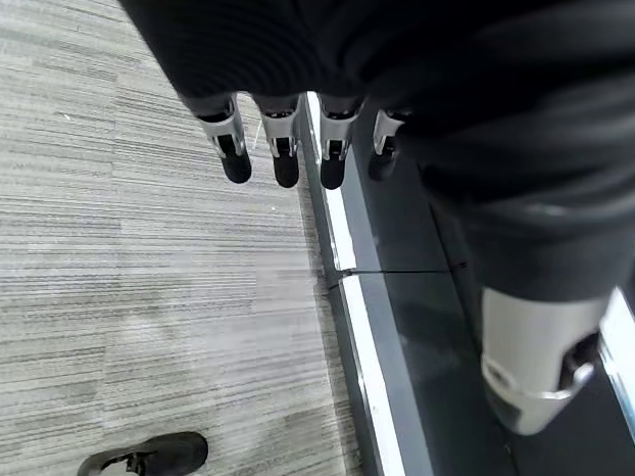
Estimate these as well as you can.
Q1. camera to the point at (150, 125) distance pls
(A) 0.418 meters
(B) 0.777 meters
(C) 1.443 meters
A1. B

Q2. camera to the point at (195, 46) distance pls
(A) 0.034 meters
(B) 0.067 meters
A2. B

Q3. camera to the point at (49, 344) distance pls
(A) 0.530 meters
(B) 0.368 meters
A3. A

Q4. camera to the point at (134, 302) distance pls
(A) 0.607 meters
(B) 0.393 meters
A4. A

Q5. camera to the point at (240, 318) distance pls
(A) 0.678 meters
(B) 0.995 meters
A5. A

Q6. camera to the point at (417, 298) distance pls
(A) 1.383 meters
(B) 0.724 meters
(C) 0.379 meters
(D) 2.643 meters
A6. B

